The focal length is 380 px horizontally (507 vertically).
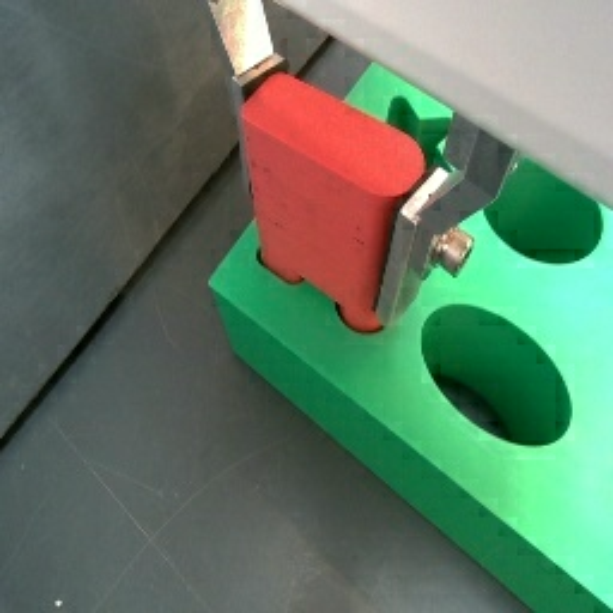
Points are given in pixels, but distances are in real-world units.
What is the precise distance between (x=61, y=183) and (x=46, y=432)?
0.103 m

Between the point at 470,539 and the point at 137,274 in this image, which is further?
the point at 137,274

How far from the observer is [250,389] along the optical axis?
200 mm

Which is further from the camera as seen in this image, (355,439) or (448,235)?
(355,439)

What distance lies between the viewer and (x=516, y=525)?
119 mm

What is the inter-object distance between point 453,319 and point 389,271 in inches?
2.16

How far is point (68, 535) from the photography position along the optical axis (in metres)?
0.176

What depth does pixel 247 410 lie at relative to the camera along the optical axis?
19.5cm

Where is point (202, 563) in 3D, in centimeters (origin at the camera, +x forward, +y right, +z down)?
(16.6, -4.3, 8.5)

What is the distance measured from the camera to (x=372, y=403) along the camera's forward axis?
0.140m

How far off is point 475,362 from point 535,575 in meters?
0.069

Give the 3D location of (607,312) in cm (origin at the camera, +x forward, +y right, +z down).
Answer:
(14.8, 12.3, 0.1)

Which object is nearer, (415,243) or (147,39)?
(415,243)

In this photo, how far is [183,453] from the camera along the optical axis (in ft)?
0.617

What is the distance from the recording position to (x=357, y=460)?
0.179 meters

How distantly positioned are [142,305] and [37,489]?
0.293 ft

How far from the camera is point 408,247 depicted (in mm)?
113

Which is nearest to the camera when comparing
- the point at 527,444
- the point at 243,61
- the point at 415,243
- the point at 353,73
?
the point at 415,243

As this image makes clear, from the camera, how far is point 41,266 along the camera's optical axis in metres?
0.202

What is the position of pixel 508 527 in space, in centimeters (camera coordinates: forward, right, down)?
(12.1, 6.8, 5.3)

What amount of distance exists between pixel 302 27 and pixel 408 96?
0.454ft

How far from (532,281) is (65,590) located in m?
0.227

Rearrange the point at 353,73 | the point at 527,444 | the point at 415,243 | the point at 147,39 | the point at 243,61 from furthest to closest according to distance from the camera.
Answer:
the point at 353,73 → the point at 147,39 → the point at 527,444 → the point at 243,61 → the point at 415,243
